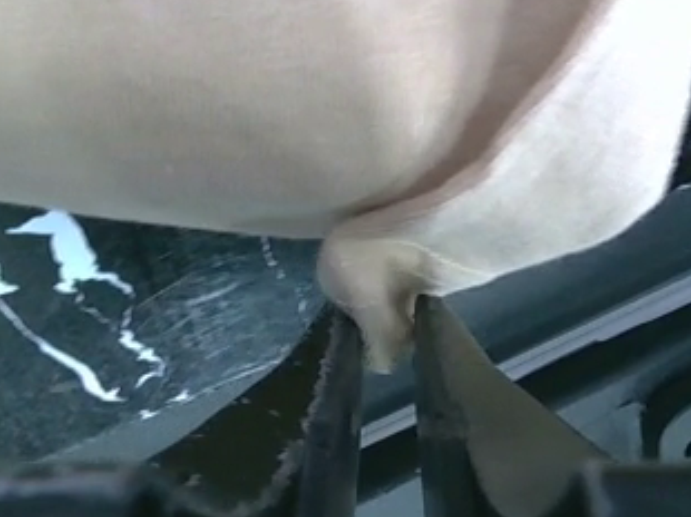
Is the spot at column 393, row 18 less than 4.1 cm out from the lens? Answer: No
